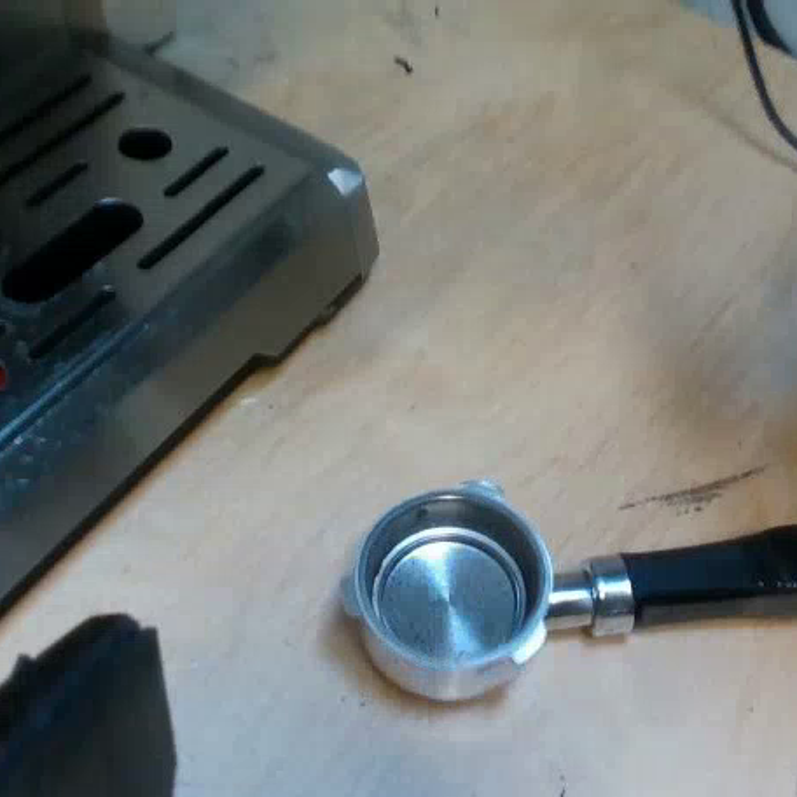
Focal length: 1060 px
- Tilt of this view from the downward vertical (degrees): 40°
